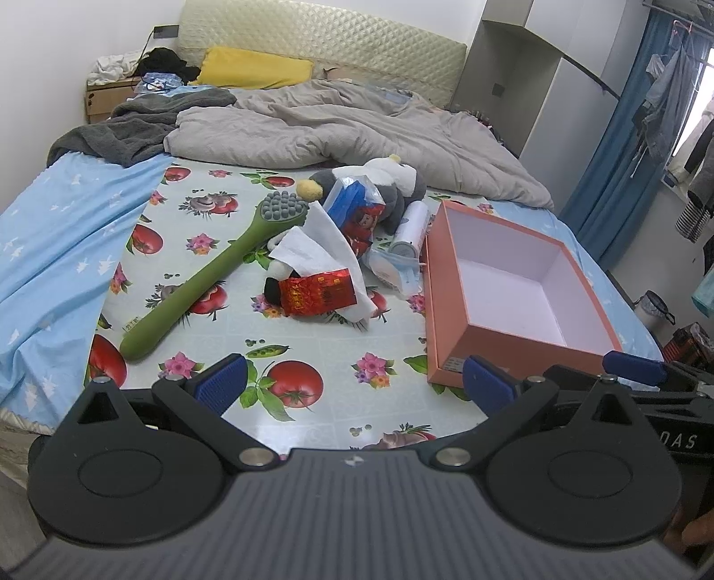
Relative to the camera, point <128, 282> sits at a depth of 410 mm.
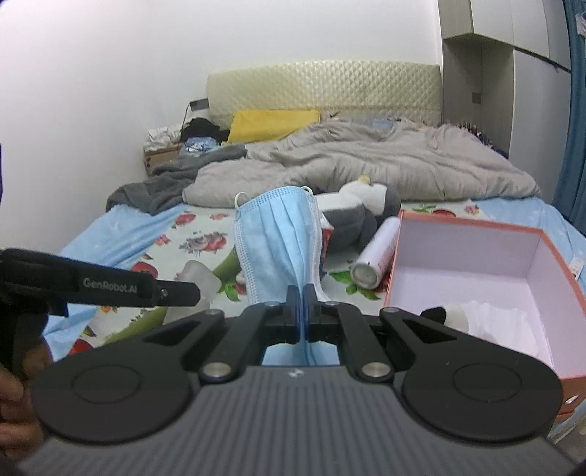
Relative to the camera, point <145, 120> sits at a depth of 1726 mm.
